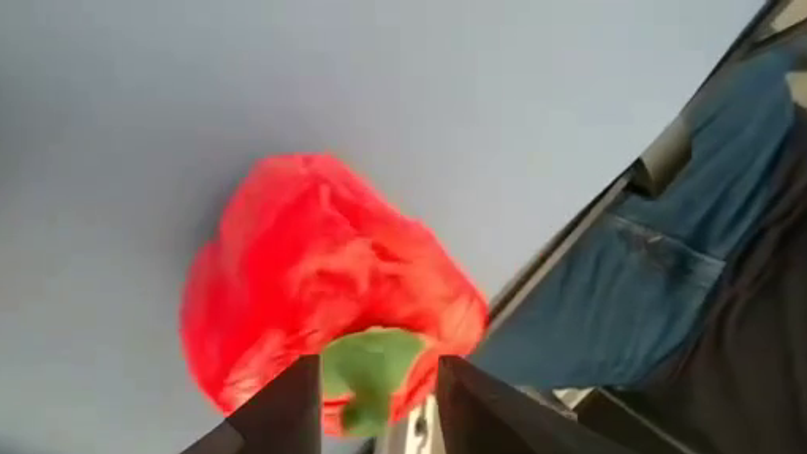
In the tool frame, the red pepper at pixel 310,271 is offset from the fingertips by 14 mm left, 23 mm up and 2 mm forward.
